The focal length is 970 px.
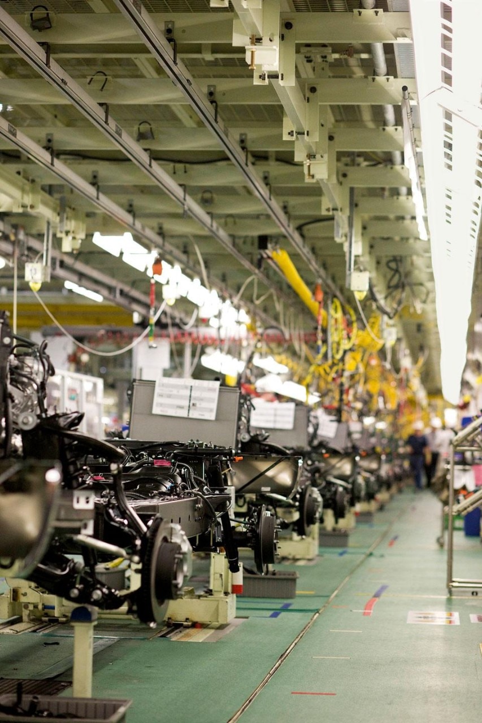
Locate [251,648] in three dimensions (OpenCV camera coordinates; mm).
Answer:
(62, 1756, 5938)

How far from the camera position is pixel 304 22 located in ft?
19.5

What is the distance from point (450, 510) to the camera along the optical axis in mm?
8312

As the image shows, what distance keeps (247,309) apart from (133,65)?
26.3 ft

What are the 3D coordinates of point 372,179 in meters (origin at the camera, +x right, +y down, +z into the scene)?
(1.22, -1.69, 8.99)

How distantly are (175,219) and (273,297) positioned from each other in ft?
17.7

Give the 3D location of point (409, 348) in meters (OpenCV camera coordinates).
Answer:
(4.24, -0.33, 24.44)

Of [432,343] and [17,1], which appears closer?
[17,1]

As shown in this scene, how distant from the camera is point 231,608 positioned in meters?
6.67

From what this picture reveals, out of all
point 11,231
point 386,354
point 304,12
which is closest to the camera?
point 304,12

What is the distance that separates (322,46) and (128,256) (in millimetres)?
3217

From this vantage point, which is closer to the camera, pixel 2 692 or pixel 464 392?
pixel 2 692

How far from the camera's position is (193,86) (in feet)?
21.0

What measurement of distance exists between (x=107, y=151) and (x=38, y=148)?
192 centimetres

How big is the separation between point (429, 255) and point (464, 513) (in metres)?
4.49

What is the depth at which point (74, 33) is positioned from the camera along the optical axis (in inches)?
240

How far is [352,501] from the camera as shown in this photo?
12992 millimetres

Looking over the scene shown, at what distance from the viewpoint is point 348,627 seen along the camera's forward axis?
6766 mm

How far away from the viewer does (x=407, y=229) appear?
35.5ft

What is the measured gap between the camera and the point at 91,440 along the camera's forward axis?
416cm

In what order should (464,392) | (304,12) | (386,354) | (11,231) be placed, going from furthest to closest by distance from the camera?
(464,392) → (386,354) → (11,231) → (304,12)

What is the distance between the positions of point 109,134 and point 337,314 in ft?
21.8

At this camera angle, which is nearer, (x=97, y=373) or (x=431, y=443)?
(x=97, y=373)
